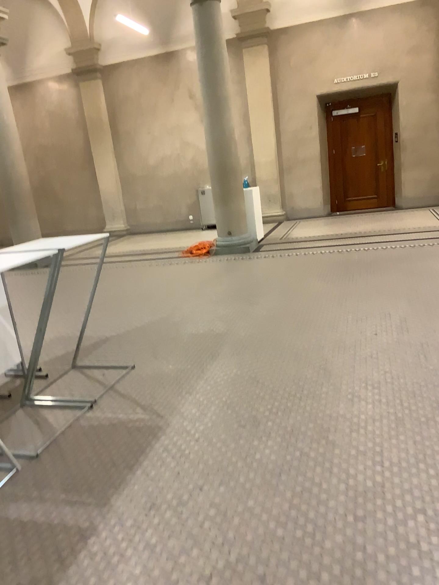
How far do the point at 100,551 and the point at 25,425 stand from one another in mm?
1420

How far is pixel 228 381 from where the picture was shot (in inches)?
134

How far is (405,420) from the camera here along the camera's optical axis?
2672mm

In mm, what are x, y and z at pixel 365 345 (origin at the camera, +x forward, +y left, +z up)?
(3744, -1130, -453)

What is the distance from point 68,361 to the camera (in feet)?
13.7

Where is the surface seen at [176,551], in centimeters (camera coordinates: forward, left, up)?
(196, 17, -106)

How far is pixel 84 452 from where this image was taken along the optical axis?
9.00 ft

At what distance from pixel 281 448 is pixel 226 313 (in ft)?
7.93

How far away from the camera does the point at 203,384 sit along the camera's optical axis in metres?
3.43

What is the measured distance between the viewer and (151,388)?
11.3 ft

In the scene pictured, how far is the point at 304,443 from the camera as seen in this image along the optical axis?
2578 millimetres

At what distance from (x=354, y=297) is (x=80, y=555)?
3.62 metres

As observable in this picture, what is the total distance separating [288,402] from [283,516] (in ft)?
3.28

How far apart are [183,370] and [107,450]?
1.07 meters

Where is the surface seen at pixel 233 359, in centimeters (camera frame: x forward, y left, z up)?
(381, -12, -57)

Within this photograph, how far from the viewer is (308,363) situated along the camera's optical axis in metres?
3.56

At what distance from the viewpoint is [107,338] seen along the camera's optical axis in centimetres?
463

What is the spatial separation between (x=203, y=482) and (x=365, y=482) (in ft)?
2.49
